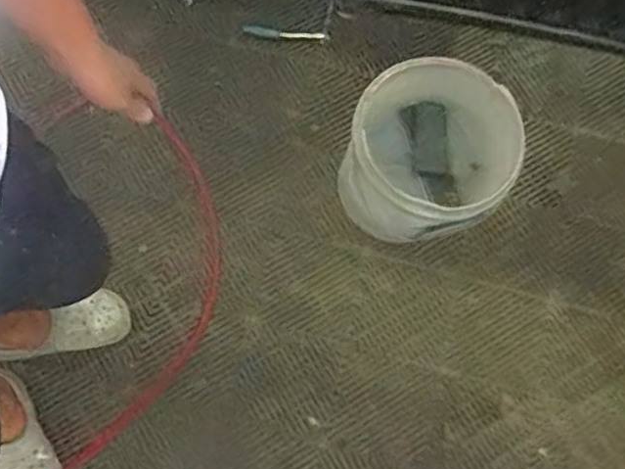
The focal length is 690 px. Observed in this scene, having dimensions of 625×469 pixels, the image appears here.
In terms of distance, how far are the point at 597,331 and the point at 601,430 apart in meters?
0.195

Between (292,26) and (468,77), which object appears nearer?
(468,77)

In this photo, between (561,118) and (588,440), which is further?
(561,118)

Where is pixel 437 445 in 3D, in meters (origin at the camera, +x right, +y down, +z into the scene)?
(0.243, 0.419, 1.411)

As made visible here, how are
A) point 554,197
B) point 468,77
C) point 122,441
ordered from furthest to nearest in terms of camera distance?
point 554,197, point 122,441, point 468,77

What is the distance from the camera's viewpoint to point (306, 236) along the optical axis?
1500 millimetres

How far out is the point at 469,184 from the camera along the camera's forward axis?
141.3cm

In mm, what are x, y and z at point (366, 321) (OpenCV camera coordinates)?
(108, 182, 1470)

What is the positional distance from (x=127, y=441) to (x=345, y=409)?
1.497ft

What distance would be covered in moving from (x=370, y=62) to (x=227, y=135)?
36.3 cm

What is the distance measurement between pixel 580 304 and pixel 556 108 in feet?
1.457

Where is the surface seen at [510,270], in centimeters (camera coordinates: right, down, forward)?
(41.7, 7.7, 153.9)

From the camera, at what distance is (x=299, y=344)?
1444 mm

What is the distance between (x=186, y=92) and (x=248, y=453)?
817 millimetres

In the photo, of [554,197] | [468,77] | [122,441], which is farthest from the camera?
[554,197]

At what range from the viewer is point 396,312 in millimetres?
1482

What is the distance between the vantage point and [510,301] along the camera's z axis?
1.508m

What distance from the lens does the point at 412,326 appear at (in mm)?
1480

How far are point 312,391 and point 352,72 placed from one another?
0.710m

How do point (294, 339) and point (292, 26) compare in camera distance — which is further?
point (292, 26)

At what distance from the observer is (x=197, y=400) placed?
56.31 inches

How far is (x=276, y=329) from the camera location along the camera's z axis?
1.448m

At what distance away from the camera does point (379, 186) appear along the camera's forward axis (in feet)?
3.917
